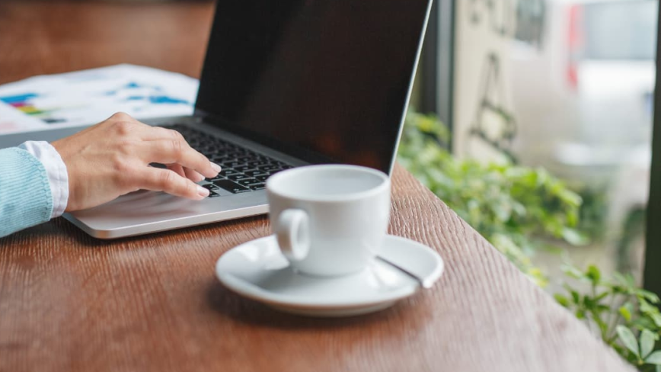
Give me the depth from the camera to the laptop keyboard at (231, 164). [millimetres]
1144 millimetres
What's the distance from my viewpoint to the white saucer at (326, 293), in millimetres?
869 millimetres
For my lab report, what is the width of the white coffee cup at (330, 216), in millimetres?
78 millimetres
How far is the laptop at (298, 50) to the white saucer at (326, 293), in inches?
14.3 inches
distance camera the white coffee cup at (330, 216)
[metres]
0.861 metres
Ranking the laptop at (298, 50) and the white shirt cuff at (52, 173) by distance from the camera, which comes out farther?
The laptop
